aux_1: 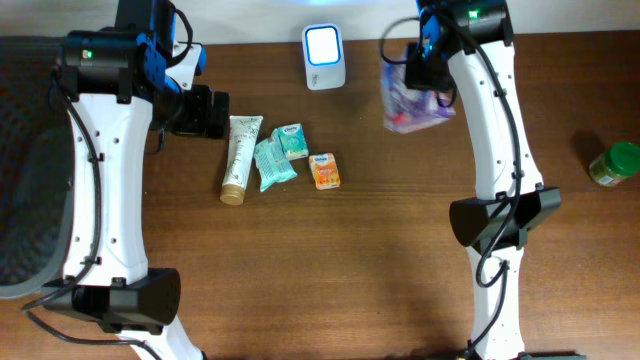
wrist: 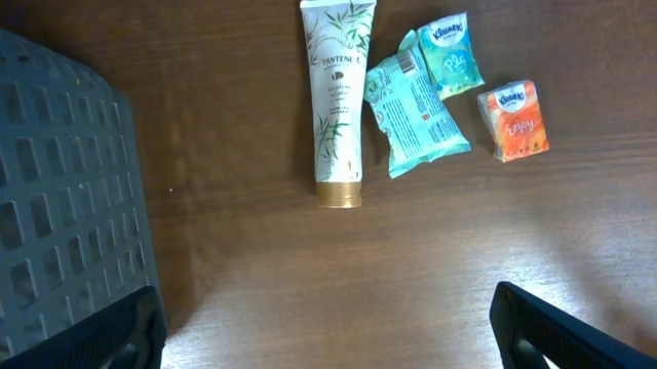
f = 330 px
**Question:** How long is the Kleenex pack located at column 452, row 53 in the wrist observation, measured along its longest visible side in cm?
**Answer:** Around 7.2 cm.

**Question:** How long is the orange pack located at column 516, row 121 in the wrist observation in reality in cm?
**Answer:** Around 7.6 cm.

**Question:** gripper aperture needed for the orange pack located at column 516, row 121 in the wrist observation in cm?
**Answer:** Around 5.4 cm.

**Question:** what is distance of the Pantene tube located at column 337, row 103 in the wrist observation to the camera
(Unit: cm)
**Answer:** Around 32.1 cm.

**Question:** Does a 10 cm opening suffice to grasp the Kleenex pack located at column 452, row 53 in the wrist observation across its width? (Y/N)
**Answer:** Y.

